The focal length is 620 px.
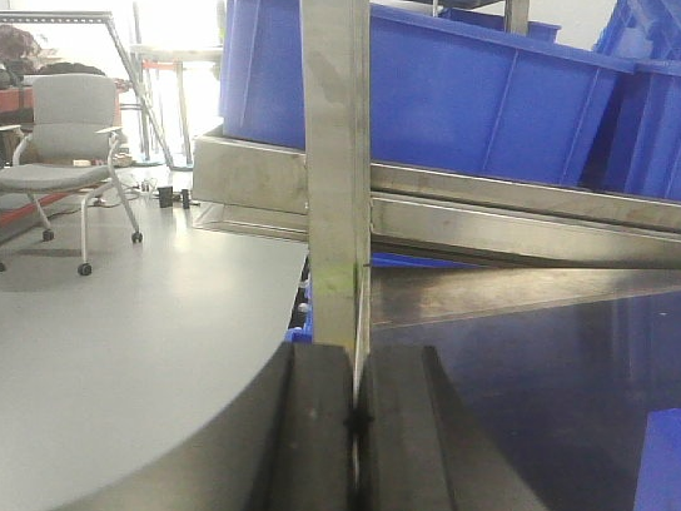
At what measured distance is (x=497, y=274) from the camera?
2.033ft

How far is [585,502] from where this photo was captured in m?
0.315

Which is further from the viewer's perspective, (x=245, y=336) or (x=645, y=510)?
(x=245, y=336)

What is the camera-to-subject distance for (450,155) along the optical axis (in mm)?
718

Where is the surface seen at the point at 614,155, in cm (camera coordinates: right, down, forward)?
(32.8, -12.0, 75.0)

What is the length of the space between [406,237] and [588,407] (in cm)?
27.7

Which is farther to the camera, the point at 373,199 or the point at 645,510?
the point at 373,199

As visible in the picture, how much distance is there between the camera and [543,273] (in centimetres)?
62.0

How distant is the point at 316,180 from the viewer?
606 millimetres

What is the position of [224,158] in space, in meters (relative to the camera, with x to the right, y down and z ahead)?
(-0.122, -0.102, 0.647)

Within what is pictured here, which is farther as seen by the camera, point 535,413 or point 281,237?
point 281,237

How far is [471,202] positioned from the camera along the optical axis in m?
0.662

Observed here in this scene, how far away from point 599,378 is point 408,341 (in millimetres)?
135

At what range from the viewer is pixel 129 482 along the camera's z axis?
7.4cm

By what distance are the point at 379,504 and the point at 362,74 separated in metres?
0.543

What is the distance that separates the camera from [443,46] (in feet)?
2.206

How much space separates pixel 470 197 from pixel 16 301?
1950mm
